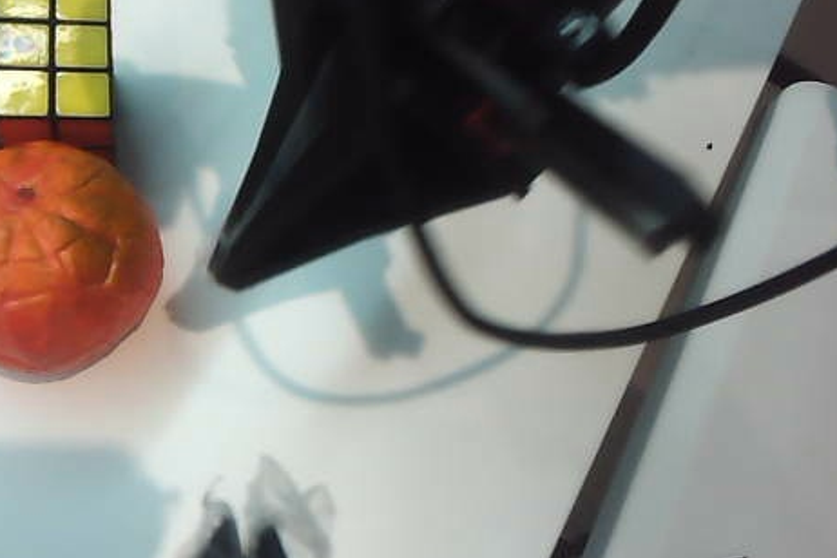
Compared with the orange fruit at (37, 252), does the cube at (20, 71) have more room between it and the photo's top edge? Answer: No.
Would the orange fruit at (37, 252) sit on the left once the photo is rotated through 180 degrees? Answer: No.
Which direction, left or right, do you sweep the cube at (20, 71) to get it closer to the gripper, as the camera sees it? Answer: Right.
In the camera's view, shifting the gripper which way, left or right, would narrow the sideways gap to the cube at (20, 71)? Answer: Left.
